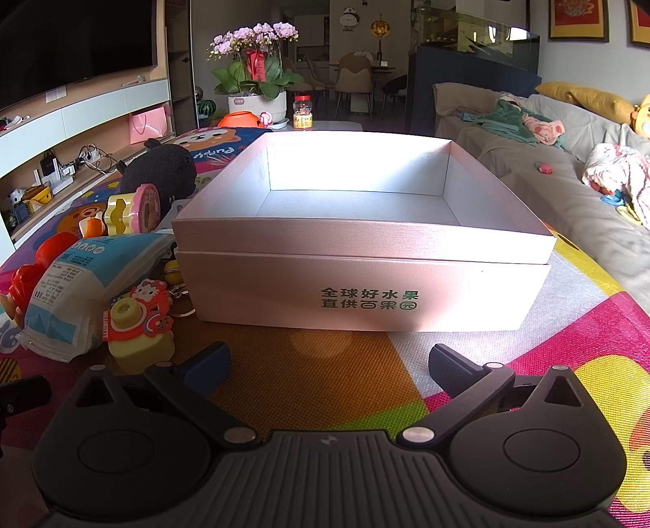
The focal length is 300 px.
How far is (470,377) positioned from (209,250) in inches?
4.97

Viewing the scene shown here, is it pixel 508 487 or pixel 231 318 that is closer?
pixel 508 487

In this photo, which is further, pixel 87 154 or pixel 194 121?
pixel 194 121

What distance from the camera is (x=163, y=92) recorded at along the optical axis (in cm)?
187.2

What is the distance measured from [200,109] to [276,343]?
10.468 ft

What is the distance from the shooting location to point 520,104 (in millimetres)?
1360

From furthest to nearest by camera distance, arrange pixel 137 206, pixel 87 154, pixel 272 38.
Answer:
pixel 87 154 > pixel 272 38 > pixel 137 206

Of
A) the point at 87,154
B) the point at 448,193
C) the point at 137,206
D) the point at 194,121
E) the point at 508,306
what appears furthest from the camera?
the point at 194,121

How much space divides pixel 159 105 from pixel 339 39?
12.629 ft

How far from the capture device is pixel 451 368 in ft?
0.340

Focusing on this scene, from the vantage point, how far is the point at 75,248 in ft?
0.519

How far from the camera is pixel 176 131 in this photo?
2.225 m

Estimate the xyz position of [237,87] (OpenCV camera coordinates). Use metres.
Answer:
(-0.381, -0.769, 1.049)

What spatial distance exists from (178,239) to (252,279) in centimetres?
4.3

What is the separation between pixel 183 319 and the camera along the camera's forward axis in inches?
6.75

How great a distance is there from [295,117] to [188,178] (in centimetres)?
102.4

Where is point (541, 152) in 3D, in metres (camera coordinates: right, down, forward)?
(0.866, -0.491, 0.940)

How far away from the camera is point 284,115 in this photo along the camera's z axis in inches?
45.72

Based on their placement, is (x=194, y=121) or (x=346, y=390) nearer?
(x=346, y=390)

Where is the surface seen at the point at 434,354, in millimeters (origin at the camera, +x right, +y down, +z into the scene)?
(44, 35, 119)

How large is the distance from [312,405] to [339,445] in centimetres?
8.4

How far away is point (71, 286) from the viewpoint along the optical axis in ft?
0.420

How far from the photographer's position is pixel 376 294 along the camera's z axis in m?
0.148
